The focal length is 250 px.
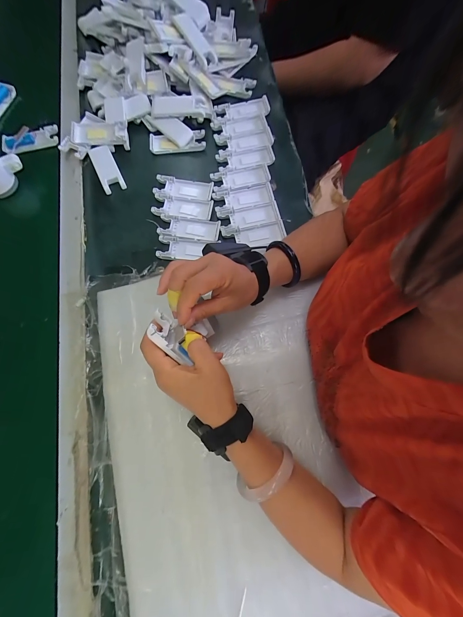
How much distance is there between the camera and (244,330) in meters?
0.374

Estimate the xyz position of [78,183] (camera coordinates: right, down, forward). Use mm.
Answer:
(-283, -227, 462)

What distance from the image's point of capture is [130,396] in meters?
0.333

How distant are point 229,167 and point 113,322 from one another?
347 millimetres

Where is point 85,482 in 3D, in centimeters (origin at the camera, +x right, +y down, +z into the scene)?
(-19.4, 23.3, 30.3)

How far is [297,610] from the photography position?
0.266 m

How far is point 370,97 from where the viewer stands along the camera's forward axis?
0.737 metres

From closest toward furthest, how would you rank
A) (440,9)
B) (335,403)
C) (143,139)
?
(335,403) → (143,139) → (440,9)

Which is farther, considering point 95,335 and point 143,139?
point 143,139

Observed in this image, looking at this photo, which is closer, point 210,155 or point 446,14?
point 210,155

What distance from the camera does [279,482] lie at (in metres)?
0.244

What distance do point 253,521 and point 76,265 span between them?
462mm

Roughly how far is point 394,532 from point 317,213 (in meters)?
0.888

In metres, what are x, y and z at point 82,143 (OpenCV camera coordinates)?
(-0.282, -0.306, 0.479)

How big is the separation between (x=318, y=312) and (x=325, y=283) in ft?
0.130

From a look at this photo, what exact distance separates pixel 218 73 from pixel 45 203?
44.0 cm

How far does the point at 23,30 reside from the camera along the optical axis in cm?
84.9

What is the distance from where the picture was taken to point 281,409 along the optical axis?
0.344 metres

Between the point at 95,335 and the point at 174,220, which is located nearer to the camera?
the point at 95,335

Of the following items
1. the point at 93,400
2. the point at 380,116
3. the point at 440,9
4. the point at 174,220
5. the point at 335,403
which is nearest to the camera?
the point at 335,403

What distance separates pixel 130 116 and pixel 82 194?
179mm

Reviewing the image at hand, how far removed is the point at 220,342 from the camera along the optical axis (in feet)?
1.188

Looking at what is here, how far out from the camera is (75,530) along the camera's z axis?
0.950 feet
